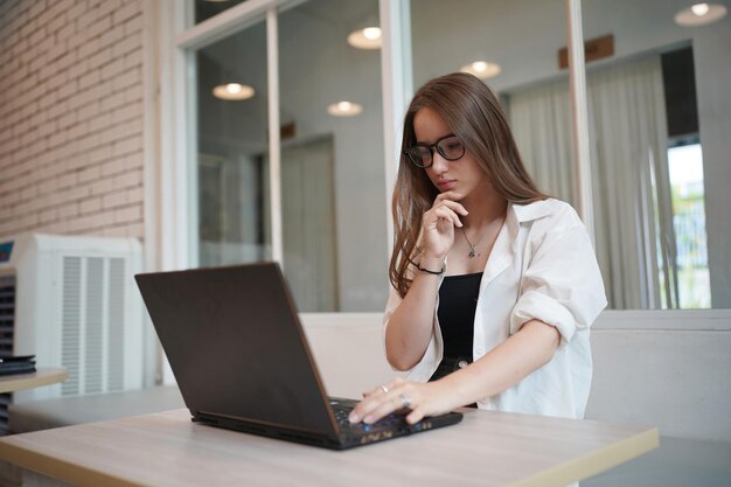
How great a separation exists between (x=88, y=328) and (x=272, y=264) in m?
2.87

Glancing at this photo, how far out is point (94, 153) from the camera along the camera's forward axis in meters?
4.14

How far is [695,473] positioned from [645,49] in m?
2.16

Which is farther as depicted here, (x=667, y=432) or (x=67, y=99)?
(x=67, y=99)

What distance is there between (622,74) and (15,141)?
166 inches

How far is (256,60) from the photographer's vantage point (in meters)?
3.62

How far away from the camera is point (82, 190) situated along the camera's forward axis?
420 centimetres

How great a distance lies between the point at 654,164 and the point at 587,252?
1.74 meters

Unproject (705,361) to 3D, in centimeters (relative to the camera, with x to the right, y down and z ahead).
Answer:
(94, 33, 186)

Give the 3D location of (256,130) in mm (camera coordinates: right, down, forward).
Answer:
(-592, -614, 3639)

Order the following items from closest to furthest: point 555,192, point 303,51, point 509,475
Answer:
1. point 509,475
2. point 303,51
3. point 555,192

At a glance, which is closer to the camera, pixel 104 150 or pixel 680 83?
pixel 680 83

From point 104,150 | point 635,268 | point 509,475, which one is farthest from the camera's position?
point 104,150

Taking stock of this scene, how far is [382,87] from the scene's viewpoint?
9.64ft

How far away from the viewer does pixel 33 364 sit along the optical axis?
2105 mm

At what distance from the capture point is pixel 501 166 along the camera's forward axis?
1468mm

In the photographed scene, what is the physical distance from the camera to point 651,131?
120 inches

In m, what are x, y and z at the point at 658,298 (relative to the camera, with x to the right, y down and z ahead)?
(1.00, 0.19, 2.30)

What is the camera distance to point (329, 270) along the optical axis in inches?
133

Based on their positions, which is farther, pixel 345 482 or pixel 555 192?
pixel 555 192

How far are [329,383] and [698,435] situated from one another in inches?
60.9

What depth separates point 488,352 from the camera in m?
1.25

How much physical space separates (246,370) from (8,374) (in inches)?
56.4
